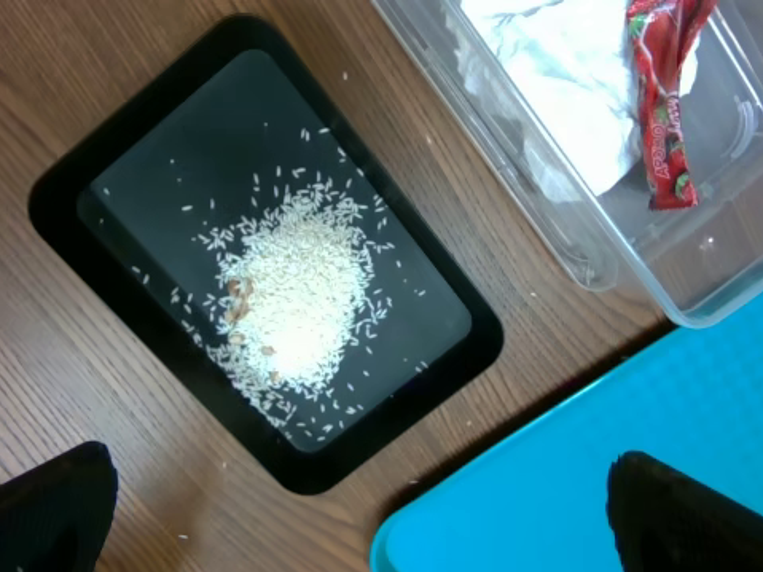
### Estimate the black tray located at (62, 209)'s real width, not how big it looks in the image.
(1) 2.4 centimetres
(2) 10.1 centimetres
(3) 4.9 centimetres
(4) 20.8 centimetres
4

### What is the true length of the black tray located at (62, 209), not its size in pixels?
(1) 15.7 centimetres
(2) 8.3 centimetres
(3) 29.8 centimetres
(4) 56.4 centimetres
3

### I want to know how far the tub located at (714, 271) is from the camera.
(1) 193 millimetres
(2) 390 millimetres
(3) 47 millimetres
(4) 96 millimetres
2

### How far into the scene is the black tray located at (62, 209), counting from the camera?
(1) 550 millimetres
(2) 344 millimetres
2

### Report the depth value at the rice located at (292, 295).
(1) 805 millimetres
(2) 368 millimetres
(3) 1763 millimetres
2

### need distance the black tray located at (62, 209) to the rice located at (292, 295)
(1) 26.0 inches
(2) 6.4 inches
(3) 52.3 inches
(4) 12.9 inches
2

